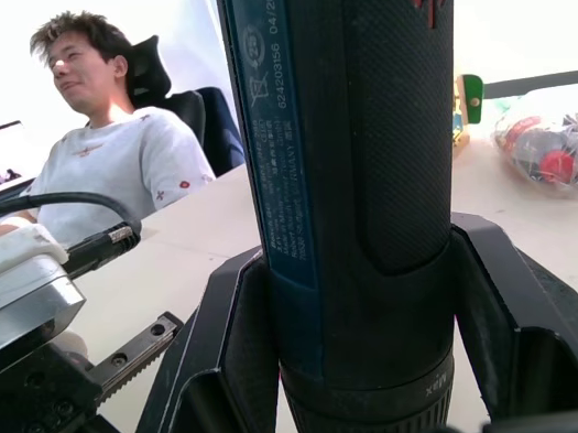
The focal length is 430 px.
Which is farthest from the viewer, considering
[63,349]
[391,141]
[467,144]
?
[467,144]

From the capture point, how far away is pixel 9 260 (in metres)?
0.115

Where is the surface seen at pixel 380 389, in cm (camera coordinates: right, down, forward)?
(1.7, 3.2, 7.9)

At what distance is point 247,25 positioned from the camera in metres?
0.063

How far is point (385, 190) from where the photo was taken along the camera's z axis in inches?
2.55

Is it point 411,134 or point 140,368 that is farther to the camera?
point 140,368

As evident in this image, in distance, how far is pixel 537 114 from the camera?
1.506 ft

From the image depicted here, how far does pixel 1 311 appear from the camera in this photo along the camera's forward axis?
0.366 ft

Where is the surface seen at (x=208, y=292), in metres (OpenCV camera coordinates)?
(-0.014, 0.013, 0.077)

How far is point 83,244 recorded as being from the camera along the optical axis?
0.152 meters

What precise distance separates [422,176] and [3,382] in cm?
13.6

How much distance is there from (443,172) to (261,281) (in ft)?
0.130

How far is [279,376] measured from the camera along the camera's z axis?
0.086 meters

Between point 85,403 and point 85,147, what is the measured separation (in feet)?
3.185

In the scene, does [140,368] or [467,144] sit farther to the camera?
[467,144]

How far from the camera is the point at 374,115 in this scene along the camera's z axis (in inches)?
2.41

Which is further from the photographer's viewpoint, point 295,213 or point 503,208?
point 503,208

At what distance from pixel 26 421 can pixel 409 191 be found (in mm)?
132

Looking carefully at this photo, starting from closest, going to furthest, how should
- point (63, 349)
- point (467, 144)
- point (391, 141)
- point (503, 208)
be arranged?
point (391, 141)
point (63, 349)
point (503, 208)
point (467, 144)

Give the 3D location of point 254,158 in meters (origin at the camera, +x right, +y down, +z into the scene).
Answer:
(-0.005, -0.009, 0.071)

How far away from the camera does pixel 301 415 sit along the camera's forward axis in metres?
0.089

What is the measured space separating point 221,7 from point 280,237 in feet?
0.122

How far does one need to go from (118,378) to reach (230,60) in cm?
13.4
